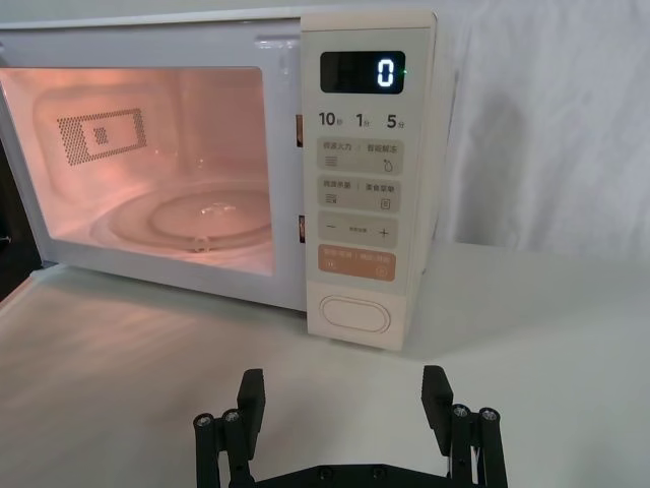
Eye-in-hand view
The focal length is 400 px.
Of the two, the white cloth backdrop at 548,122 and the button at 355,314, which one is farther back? white cloth backdrop
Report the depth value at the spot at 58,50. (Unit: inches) 11.9
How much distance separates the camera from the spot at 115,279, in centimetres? 44.8
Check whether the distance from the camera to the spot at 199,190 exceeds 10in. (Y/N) Y
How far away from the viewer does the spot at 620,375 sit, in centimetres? 31.5
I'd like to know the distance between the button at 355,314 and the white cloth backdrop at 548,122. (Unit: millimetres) 406
